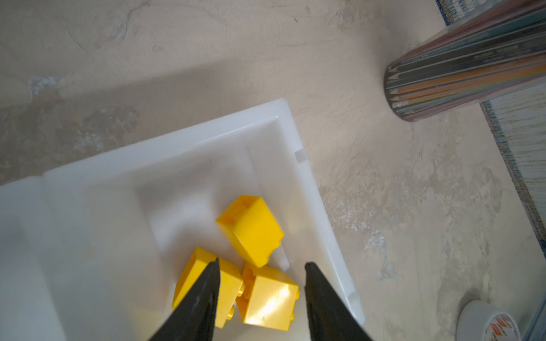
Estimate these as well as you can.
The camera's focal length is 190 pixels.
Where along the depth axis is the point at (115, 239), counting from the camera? 3.7 inches
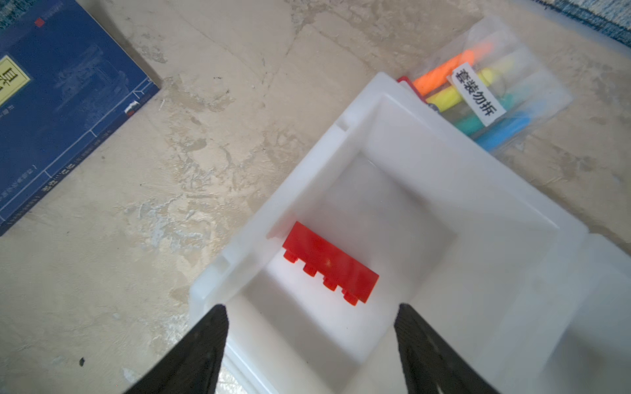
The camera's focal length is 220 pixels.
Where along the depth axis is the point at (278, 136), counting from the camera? 7.9 inches
